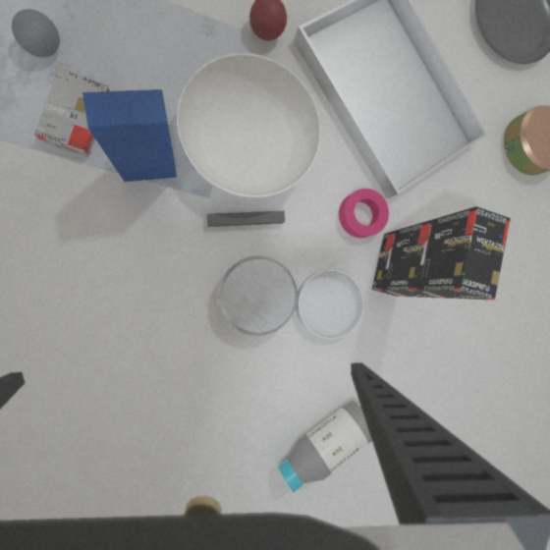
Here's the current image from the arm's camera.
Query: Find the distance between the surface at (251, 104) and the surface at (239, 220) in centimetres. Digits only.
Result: 13.5
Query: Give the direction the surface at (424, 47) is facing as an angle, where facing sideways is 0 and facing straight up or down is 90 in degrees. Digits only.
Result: 1
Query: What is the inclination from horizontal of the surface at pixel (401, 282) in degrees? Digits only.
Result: 90
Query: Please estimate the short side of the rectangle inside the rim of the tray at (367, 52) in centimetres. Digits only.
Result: 14.4
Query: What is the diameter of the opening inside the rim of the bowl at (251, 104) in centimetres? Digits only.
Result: 14.7
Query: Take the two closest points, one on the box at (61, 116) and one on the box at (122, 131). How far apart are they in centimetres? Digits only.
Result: 3.0
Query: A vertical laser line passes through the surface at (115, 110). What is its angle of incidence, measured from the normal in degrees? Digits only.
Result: 0
